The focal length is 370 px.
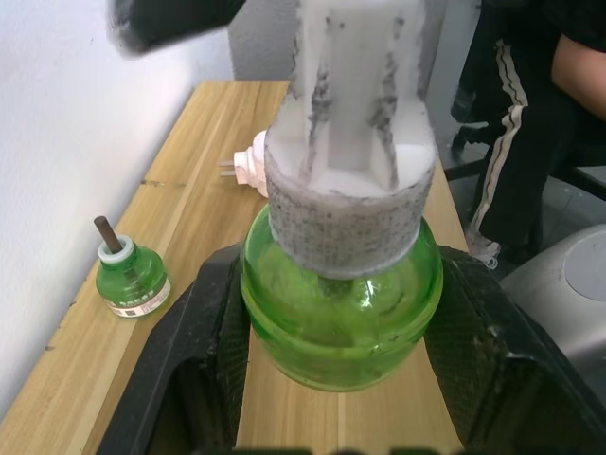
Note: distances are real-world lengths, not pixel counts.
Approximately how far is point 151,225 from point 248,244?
0.835ft

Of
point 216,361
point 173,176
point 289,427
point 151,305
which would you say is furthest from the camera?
point 173,176

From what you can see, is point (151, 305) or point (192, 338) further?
point (151, 305)

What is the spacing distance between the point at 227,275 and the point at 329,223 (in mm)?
29

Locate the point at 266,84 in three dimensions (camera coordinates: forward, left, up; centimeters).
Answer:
(48.9, 4.7, 18.7)

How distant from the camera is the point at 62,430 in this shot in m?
0.198

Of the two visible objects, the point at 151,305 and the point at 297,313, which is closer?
the point at 297,313

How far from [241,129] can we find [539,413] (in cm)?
39.2

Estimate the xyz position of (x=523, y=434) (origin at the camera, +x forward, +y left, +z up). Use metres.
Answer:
(0.059, -0.036, -0.033)

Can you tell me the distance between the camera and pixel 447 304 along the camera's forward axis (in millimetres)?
73

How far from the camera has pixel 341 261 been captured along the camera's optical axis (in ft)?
0.189

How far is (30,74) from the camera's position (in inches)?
9.26

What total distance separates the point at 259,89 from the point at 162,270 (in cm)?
30.9

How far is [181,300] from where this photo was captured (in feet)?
0.221

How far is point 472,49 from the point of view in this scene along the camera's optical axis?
83.5 cm

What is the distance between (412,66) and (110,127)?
329 millimetres

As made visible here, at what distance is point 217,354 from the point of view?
0.059 m

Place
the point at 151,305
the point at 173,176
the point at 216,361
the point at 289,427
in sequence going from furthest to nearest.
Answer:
the point at 173,176
the point at 151,305
the point at 289,427
the point at 216,361

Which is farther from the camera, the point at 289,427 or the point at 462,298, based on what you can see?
the point at 289,427

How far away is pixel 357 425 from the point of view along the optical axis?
0.198m

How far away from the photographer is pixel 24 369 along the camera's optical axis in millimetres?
228

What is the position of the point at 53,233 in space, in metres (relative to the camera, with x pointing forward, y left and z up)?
(0.255, 0.172, -0.004)

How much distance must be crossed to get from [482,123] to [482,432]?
1.017 meters
